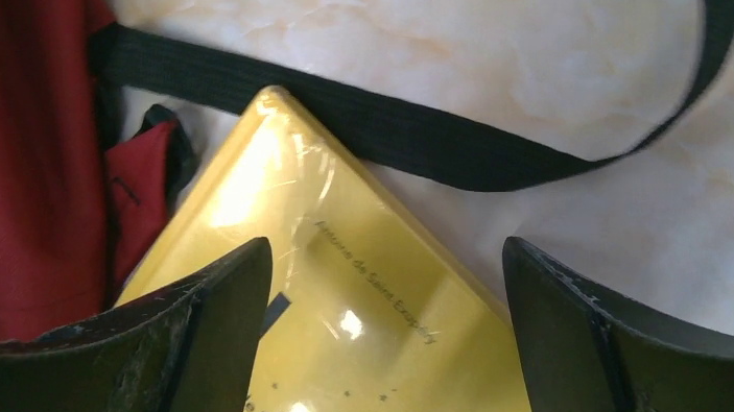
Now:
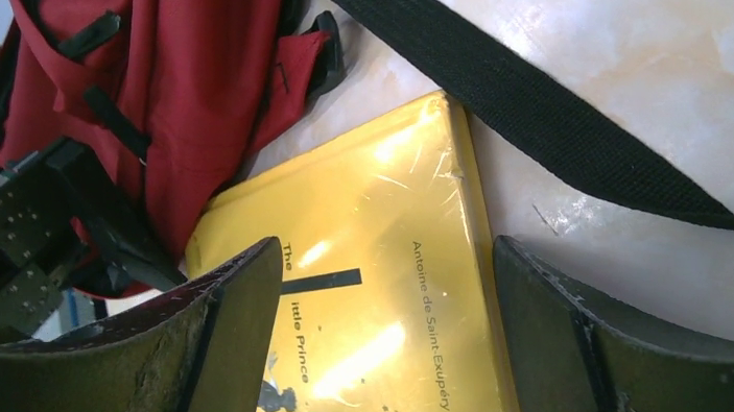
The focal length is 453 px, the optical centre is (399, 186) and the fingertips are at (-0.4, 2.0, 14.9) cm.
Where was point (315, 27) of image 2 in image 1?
[147, 125]
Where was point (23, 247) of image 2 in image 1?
out of view
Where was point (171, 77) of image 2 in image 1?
out of view
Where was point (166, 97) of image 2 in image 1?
out of view
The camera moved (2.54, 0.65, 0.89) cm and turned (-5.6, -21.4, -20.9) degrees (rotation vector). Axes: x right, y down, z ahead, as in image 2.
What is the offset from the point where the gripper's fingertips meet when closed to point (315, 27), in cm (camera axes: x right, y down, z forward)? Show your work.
In image 1: (147, 125)
Lens distortion: small
Corrected for the turn = (147, 125) rotated by (5.6, 21.4, 20.9) degrees = (372, 39)
Parallax in x = 372 - 315 = 57 px
Pixels from centre = 372 - 399 = -27 px
Depth = (focal length * move right - pixels from centre * move ahead) / parallax = (453 * 2.54 - (-27) * 0.89) / 57 = (1150.62 - (-24.03)) / 57 = 1174.65 / 57 = 20.6 cm
Right of the camera = (x - centre x) * depth / focal length = (315 - 399) * 20.6 / 453 = -3.8 cm
Down from the camera = (y - centre y) * depth / focal length = (27 - 186) * 20.6 / 453 = -7.2 cm
Offset = (right, down, depth) - fingertips = (-3.8, -7.2, 20.6) - (-0.4, 2.0, 14.9) = (-3.4, -9.2, 5.7) cm
Between the fingers? no
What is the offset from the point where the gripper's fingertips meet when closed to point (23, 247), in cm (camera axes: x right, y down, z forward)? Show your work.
In image 1: out of view, so can't triangulate
Depth ≈ 23.9 cm
Right of the camera ≈ -20.2 cm
Down from the camera ≈ 3.3 cm
Offset = (right, down, depth) - fingertips = (-20.2, 3.3, 23.9) - (-0.4, 2.0, 14.9) = (-19.8, 1.3, 9.0) cm
Between the fingers? no
